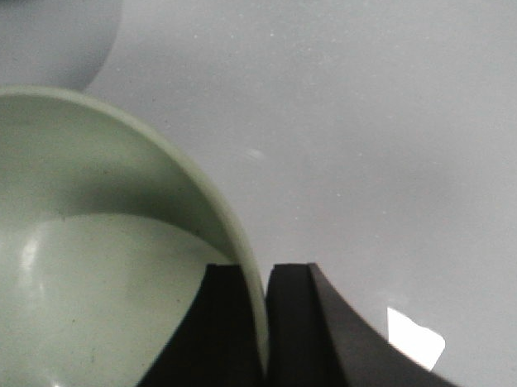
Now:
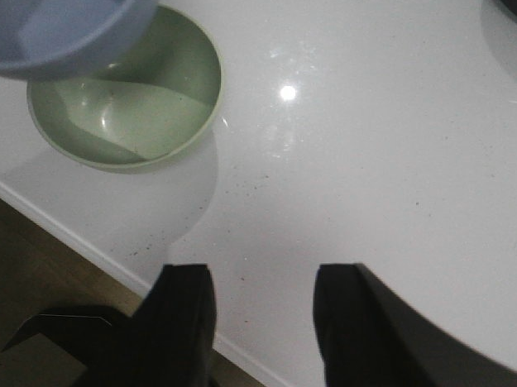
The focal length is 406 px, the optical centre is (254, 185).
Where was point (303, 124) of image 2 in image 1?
[419, 224]
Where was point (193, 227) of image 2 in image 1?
out of view
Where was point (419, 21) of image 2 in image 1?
out of view
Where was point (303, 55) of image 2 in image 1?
[401, 69]
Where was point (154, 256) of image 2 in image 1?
out of view
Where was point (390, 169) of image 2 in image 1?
out of view
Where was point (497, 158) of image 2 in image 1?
out of view
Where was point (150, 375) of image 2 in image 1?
on the gripper
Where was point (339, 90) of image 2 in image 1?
[488, 137]
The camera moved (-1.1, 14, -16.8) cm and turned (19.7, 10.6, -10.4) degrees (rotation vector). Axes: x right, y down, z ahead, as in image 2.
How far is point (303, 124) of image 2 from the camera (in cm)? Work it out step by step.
Match in image 1: (419, 224)
Lens distortion: small
Corrected for the turn = (419, 224) rotated by (-19.7, -10.6, 10.4) degrees = (326, 394)
Disparity in y = 394 - 124 = 270 px
Pixels from centre = 394 - 185 = 209 px
Depth = (focal length · move down - pixels from centre · move ahead) / disparity = (406 · 14 - 209 · (-16.8)) / 270 = (5684 - (-3511.2)) / 270 = 9195.2 / 270 = 34.1 cm
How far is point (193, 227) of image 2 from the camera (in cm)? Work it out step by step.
Match in image 1: out of view, so can't triangulate
Depth ≈ 30.9 cm
